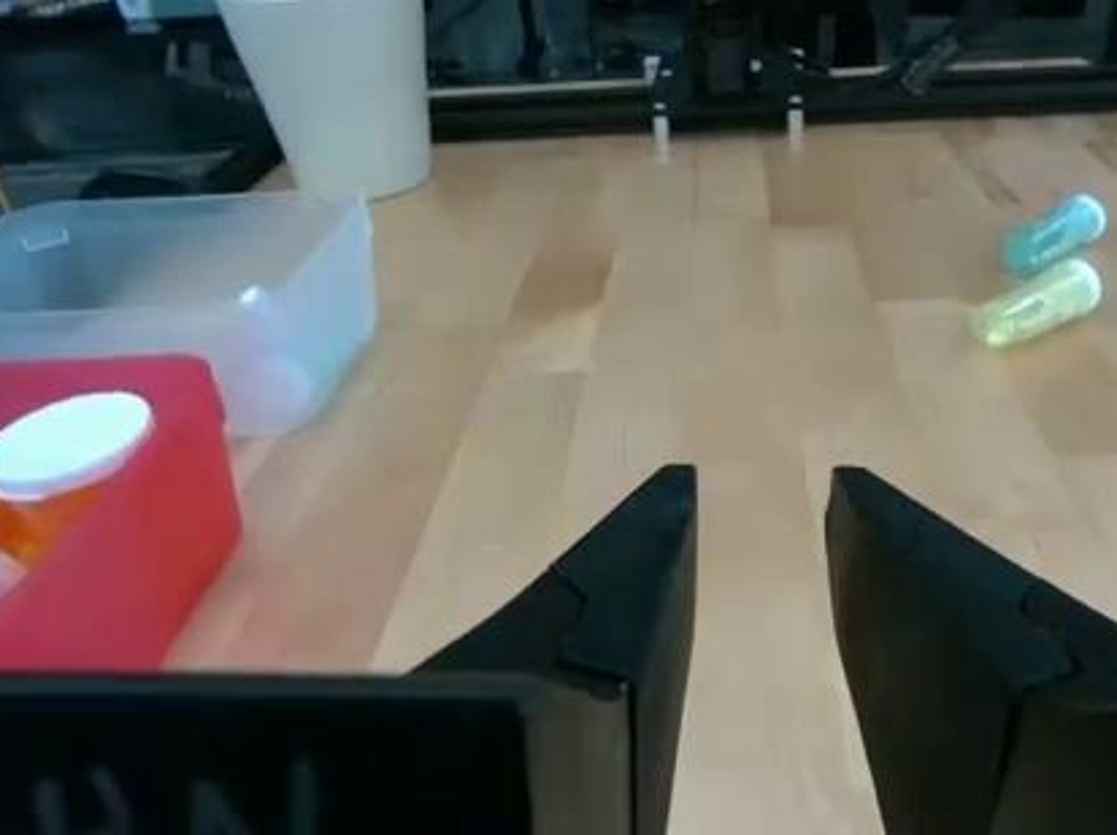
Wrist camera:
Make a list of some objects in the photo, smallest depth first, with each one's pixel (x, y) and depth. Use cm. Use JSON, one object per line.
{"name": "teal translucent bottle", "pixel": [1066, 290], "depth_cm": 38.6}
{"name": "teal translucent bottle", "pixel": [1077, 222], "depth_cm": 44.2}

